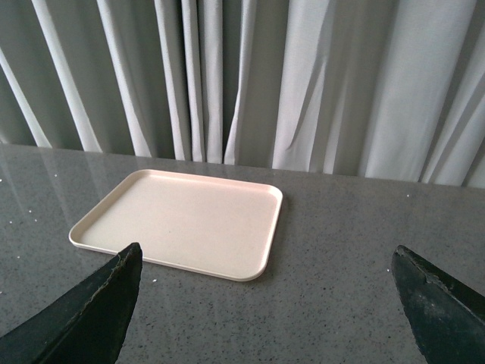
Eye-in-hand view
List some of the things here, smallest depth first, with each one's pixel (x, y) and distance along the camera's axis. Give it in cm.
beige plastic tray: [220, 227], 48.0 cm
gray curtain: [395, 89], 49.9 cm

